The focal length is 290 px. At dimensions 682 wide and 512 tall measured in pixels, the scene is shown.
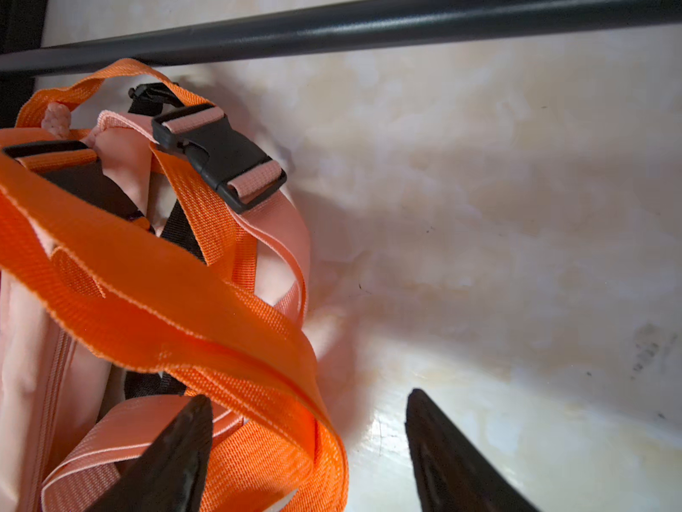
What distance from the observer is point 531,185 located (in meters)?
0.14

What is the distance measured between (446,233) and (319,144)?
0.281ft

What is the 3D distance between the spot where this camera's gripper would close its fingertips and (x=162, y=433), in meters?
0.04

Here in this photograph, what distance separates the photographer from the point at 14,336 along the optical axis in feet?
0.47

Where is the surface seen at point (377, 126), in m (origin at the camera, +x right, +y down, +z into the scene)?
(0.020, -0.068, 0.162)

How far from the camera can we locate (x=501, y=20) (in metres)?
0.13

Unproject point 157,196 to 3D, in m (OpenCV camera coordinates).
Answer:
(-0.140, -0.042, 0.201)

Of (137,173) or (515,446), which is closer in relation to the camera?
(515,446)

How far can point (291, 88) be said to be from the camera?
177 millimetres

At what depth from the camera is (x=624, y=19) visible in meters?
0.12

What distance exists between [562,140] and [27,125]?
1.103ft

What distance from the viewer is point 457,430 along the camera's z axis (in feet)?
0.26

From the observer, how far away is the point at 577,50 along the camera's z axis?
0.462 ft

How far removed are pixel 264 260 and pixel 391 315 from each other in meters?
0.08

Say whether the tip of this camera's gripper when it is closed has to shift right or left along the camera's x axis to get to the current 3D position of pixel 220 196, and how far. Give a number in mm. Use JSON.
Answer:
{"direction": "left", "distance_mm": 49}

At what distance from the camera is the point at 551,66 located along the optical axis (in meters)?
0.14

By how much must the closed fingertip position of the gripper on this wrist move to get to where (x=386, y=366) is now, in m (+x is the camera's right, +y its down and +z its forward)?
(0.034, 0.007, 0.062)

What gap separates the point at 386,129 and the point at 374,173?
2.4 centimetres

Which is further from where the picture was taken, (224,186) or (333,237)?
(333,237)

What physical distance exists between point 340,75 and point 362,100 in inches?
0.85

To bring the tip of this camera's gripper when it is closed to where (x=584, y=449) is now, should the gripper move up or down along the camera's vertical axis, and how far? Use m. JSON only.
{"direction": "down", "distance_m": 0.029}

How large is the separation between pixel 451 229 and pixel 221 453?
0.532 feet

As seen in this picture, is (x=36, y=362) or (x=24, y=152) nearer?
(x=24, y=152)

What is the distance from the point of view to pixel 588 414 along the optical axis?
13.8 centimetres

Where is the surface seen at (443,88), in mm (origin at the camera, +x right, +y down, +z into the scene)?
(52, -82, 154)
